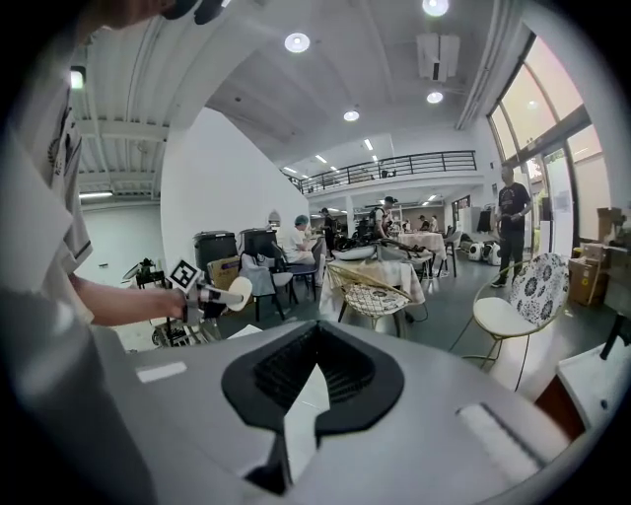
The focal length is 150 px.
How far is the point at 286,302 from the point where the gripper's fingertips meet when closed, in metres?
2.032

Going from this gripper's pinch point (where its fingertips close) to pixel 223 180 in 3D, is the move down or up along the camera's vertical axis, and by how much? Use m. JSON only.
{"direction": "up", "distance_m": 1.313}

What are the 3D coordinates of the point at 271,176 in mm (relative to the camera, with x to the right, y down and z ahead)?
(-1226, -1864, 3487)

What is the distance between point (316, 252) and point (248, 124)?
254.29 inches

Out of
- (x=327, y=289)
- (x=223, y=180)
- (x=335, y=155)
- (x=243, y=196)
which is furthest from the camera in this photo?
(x=335, y=155)

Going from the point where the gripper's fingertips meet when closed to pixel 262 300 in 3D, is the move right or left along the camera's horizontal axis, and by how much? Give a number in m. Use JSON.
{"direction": "left", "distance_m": 0.831}

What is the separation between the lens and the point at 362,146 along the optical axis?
19.062ft

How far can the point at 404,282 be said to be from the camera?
0.870 metres

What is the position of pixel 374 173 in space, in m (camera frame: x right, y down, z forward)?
(2.228, -3.118, 5.541)

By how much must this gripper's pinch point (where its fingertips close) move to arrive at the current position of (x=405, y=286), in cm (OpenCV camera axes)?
(55.5, 18.6, 75.5)

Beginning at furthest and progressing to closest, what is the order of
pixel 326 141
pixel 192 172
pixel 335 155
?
pixel 335 155 > pixel 326 141 > pixel 192 172

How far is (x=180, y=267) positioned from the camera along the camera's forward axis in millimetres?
272

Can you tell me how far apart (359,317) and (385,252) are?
0.821 meters

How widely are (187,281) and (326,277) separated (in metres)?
0.998

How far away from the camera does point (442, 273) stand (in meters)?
2.289

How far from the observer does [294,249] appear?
2.257m

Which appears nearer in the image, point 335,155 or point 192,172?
point 192,172

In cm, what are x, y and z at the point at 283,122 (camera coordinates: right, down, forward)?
(-149.0, -519.0, 496.4)

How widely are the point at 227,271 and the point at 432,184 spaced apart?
6.334 meters

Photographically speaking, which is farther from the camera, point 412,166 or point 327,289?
point 412,166

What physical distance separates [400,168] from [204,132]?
6255mm

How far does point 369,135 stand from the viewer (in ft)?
16.395

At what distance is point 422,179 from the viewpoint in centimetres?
441.5

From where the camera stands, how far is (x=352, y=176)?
595.6cm

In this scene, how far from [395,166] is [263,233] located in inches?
222.66

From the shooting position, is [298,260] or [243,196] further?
[243,196]

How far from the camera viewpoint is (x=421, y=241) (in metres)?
2.130
